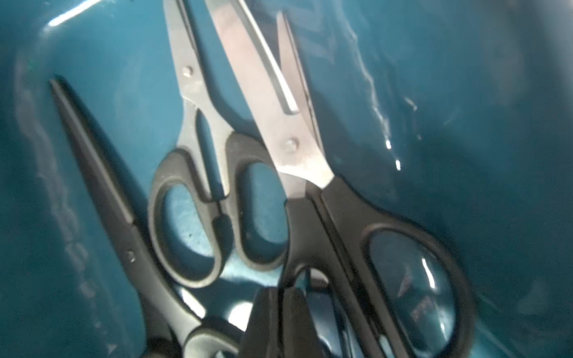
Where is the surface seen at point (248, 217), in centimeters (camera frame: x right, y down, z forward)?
(-1.5, 1.4, 11.3)

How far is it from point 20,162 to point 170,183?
0.195ft

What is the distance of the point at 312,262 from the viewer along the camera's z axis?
0.330ft

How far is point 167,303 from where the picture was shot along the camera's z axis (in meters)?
0.12

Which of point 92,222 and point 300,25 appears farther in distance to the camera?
point 92,222

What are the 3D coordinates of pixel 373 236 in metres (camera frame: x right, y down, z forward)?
(0.031, 0.019, 0.102)

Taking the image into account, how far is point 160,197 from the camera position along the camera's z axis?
0.362 feet

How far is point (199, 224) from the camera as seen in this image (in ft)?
0.38

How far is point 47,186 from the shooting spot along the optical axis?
0.365ft

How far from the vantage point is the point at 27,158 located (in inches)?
4.19

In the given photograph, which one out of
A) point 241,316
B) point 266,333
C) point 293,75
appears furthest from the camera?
point 241,316

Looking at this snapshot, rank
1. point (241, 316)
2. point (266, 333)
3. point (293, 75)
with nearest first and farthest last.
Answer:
point (266, 333), point (293, 75), point (241, 316)

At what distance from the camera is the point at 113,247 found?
0.12 meters

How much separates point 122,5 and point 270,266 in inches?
4.33

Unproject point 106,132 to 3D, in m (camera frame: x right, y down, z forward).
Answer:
(-0.073, -0.018, 0.107)

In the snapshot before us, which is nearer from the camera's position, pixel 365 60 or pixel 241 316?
pixel 365 60

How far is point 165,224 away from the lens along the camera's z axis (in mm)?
116

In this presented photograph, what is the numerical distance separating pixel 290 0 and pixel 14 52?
107 millimetres

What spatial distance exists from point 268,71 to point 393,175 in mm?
60

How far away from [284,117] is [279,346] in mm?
66

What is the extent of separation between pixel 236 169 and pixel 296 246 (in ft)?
0.11

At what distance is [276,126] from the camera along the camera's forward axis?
0.10 m
